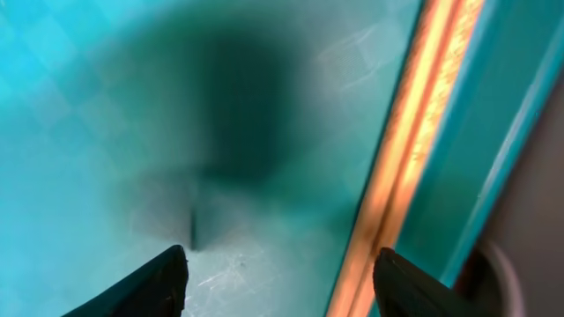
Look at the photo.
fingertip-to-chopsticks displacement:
4 cm to the right; 3 cm up; 1 cm forward.
